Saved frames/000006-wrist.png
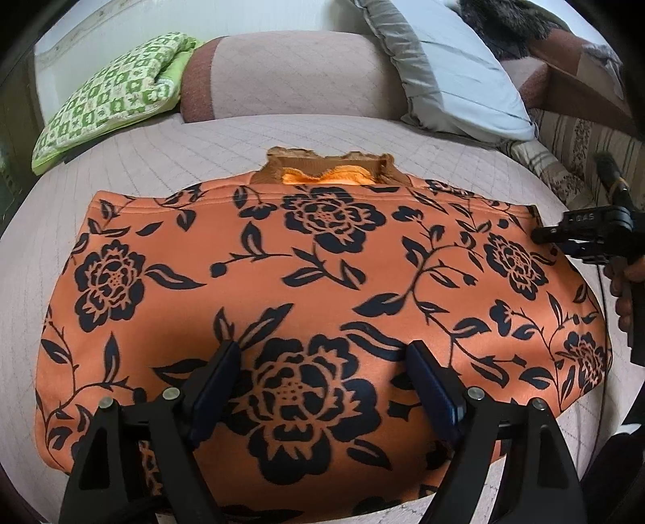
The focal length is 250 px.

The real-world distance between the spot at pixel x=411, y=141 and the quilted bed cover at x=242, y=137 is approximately 11.4 inches.
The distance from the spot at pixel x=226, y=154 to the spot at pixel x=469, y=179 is 14.0 inches.
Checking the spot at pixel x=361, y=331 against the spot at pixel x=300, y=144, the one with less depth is the spot at pixel x=361, y=331.
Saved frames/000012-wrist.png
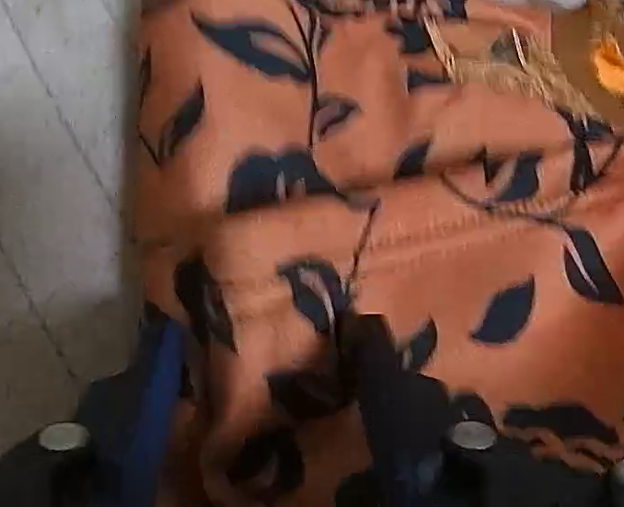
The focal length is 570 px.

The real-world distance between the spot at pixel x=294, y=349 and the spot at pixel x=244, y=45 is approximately 3.4 inches.
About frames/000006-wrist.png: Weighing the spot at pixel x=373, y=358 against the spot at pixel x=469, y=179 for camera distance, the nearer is the spot at pixel x=373, y=358.
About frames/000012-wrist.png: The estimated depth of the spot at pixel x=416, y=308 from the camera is 5.5 inches.
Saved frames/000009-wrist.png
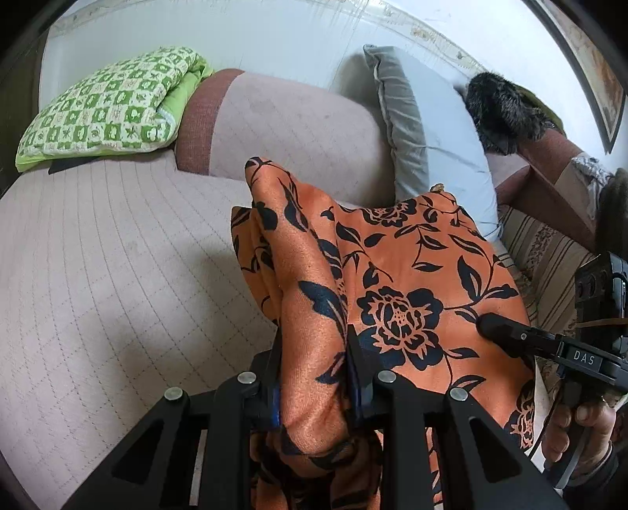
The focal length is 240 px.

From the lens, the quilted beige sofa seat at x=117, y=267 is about 9.8 inches away.
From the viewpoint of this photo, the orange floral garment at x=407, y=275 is 7.4 inches away.
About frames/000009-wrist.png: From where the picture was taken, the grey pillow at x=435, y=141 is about 18.0 inches away.
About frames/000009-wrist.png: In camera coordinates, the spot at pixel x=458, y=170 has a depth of 19.6 inches.
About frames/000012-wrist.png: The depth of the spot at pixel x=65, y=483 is 2.9 inches.
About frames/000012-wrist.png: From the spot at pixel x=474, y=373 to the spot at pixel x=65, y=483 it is 4.1 inches.
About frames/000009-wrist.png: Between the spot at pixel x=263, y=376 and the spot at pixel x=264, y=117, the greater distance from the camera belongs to the spot at pixel x=264, y=117.
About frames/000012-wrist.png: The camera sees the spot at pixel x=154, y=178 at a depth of 5.5 inches.
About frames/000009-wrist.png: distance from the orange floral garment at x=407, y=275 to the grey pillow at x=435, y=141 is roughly 17.8 inches
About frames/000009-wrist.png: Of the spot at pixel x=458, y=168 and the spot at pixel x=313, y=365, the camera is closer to the spot at pixel x=313, y=365.
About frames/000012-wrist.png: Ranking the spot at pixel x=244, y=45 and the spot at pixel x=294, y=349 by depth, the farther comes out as the spot at pixel x=244, y=45.
